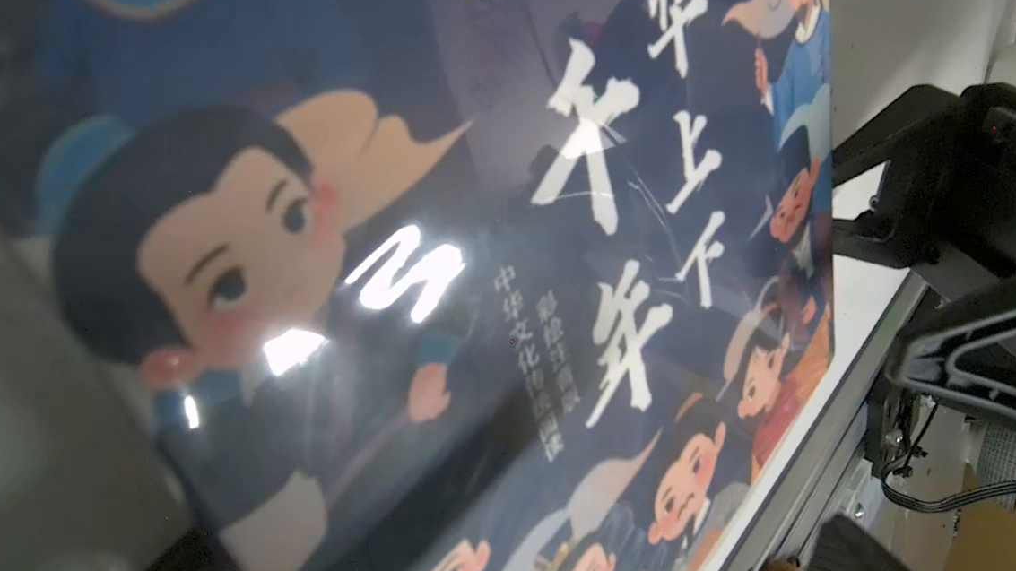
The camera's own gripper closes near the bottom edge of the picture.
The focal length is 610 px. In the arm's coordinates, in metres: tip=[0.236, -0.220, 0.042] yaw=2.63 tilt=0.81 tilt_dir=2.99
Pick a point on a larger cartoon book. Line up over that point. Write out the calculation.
Larger cartoon book: at (352, 42)
Going straight down, the gripper lands at: (486, 527)
Error right in the picture ≈ -0.020 m
Error up in the picture ≈ 0.071 m
Picture right, in the arm's axes = (cos(yaw), sin(yaw)) = (cos(2.63), sin(2.63)) = (-0.872, 0.490)
Picture up, in the arm's axes = (-sin(yaw), cos(yaw)) = (-0.490, -0.872)
Move = error right × picture right + error up × picture up = -0.020 × (-0.872, 0.490) + 0.071 × (-0.490, -0.872) = (-0.017, -0.072) m
Goal = tip + move = (0.236, -0.220) + (-0.017, -0.072) = (0.219, -0.292) m
Length of the move = √((-0.017)² + (-0.072)²) = 0.074 m
Lined up already (within 0.02 m)? 0.074 ≥ 0.02, so no
